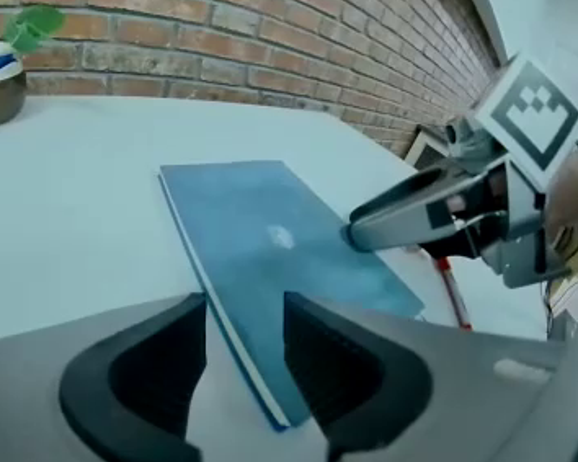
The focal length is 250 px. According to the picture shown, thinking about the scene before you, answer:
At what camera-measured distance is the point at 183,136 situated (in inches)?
10.84

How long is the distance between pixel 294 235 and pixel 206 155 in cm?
14.2

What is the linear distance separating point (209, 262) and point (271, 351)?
0.227 feet

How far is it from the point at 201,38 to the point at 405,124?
3.603ft

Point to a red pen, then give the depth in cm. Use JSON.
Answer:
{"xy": [451, 293], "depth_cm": 23.6}

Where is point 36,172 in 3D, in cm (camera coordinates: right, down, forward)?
(-21.8, -3.9, 14.6)

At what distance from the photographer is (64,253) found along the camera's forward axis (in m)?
0.123

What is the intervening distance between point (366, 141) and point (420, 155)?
3.273ft

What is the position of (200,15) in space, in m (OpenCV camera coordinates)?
(-0.168, -0.422, 0.348)

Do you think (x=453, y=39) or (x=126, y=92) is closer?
(x=126, y=92)

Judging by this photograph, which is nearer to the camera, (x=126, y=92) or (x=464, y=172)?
(x=464, y=172)

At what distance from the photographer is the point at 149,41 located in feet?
1.094

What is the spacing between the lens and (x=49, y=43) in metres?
0.225

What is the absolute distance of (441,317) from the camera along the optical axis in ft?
0.695

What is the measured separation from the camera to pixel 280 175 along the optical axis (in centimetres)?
27.7

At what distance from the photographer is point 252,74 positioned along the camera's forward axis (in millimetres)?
514

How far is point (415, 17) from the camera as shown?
26.24 inches

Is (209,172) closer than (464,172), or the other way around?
(464,172)
